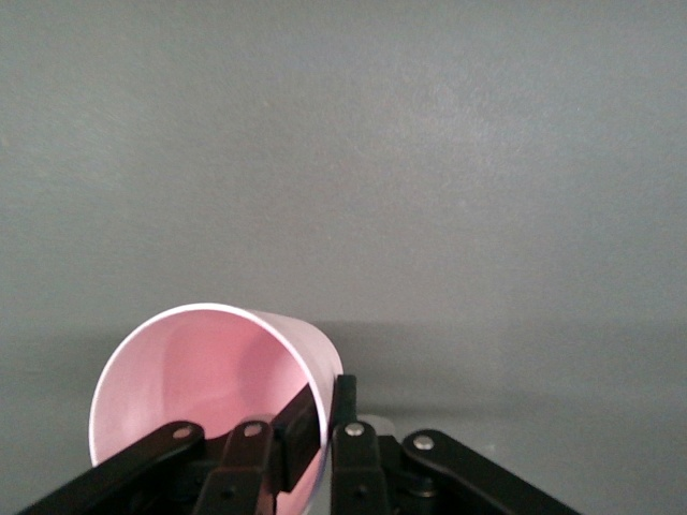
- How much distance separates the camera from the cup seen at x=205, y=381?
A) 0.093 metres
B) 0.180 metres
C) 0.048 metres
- B
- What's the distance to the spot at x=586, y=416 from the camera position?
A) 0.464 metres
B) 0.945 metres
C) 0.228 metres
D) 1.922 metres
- C
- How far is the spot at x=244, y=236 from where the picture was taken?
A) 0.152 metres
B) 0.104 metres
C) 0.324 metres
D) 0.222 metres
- D
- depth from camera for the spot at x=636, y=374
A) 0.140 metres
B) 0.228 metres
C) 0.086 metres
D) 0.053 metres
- B
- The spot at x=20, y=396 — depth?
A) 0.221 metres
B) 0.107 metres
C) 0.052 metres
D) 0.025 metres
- A
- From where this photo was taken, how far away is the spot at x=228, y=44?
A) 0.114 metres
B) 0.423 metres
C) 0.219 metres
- C
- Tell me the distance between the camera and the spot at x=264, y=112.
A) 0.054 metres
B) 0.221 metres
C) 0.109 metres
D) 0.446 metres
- B
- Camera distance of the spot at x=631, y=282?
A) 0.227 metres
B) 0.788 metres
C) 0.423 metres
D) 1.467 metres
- A
